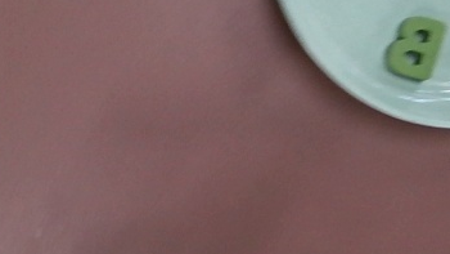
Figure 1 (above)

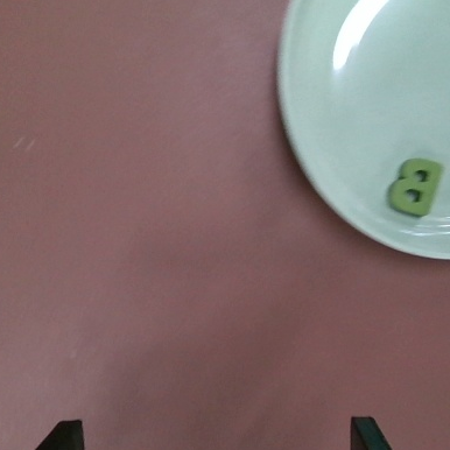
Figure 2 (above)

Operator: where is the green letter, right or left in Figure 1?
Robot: right
